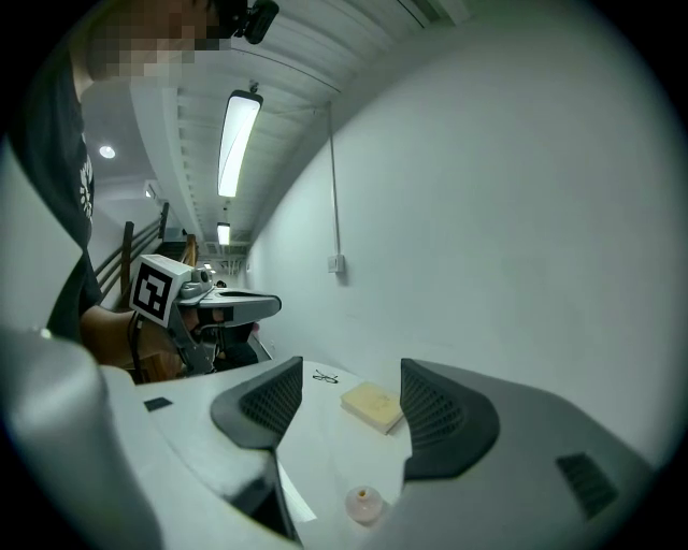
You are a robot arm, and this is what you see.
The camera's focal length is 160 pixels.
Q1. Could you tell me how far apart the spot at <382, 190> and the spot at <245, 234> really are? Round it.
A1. The distance is about 4.1 m.

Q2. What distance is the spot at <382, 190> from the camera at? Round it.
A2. About 0.6 m from the camera.

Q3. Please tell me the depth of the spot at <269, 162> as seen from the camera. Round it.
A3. Roughly 1.6 m.

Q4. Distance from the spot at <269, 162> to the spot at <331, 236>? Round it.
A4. About 1.5 m.

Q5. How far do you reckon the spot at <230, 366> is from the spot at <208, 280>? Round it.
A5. It's about 2.2 m.

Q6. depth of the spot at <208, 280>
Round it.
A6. The depth is 0.2 m.

